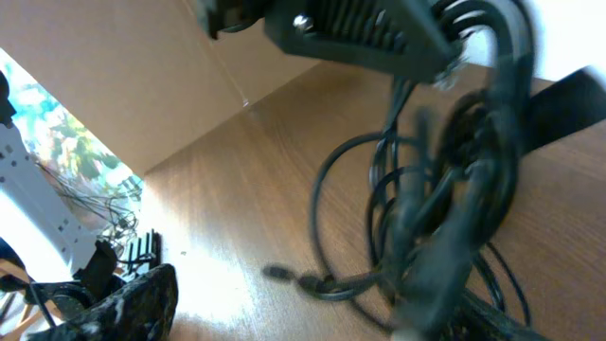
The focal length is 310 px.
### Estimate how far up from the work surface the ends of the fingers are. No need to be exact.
~27 cm

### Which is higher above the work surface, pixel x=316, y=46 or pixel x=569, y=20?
Pixel x=316, y=46

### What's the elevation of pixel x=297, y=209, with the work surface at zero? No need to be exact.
~0 cm

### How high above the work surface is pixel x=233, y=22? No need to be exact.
~33 cm

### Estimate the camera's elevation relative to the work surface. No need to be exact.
~35 cm

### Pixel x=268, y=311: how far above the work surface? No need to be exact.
~0 cm

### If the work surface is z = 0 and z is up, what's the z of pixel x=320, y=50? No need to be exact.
~31 cm

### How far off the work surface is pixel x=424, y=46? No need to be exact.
~30 cm

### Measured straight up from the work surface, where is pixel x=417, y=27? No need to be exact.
~31 cm

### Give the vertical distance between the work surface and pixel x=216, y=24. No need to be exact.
~33 cm

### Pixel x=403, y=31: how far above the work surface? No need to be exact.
~31 cm

